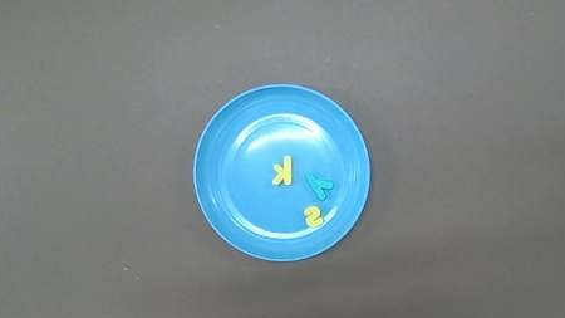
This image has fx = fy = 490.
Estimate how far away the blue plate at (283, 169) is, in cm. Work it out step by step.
Real span ≈ 19.7 cm
Edge pixels: (281, 84), (281, 260)
Span in the image = 260 - 84 = 176 px
Depth = focal length * real span / span in the image = 490 * 19.7 / 176 = 54.8 cm
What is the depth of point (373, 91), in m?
0.56
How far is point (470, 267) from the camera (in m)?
0.58
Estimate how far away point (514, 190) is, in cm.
56.7
